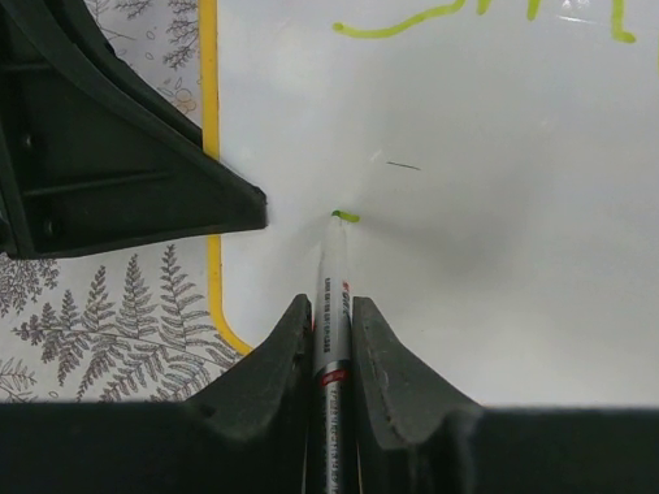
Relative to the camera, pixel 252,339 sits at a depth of 0.249 m.
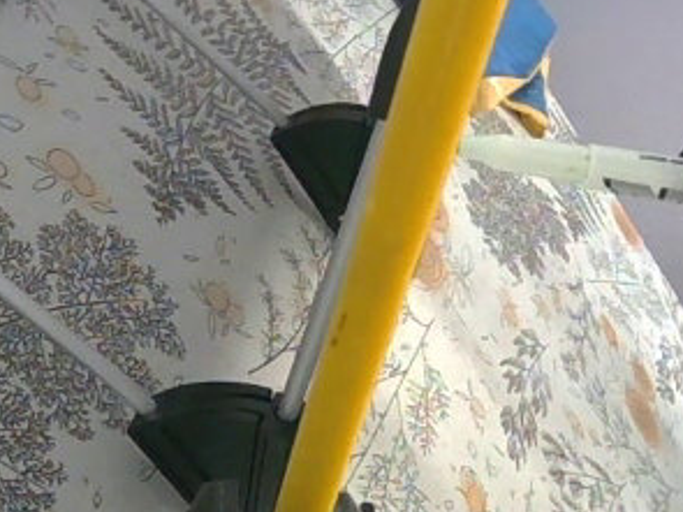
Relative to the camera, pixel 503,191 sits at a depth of 0.588 m.
